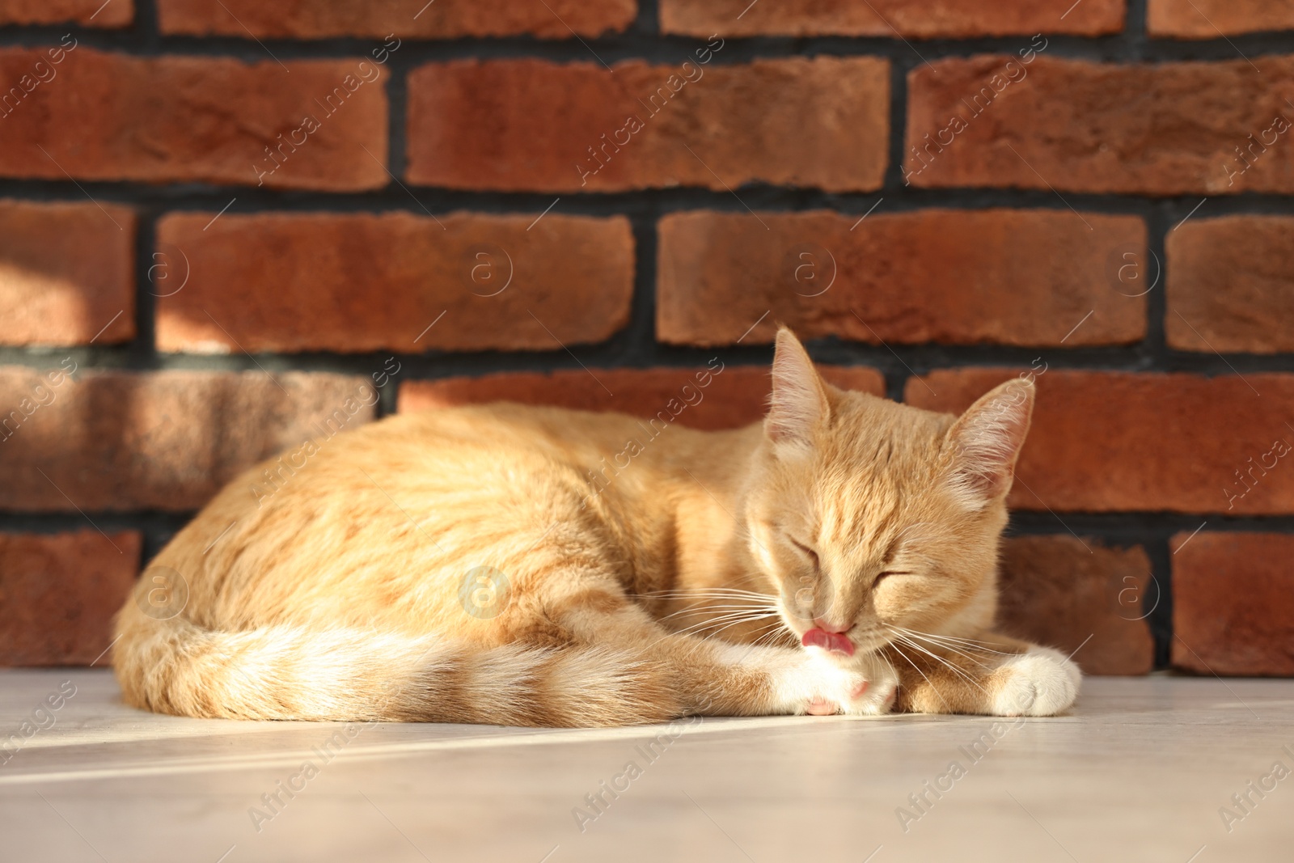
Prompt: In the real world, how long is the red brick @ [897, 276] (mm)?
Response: ~215 mm

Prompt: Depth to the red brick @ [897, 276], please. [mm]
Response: ~607 mm

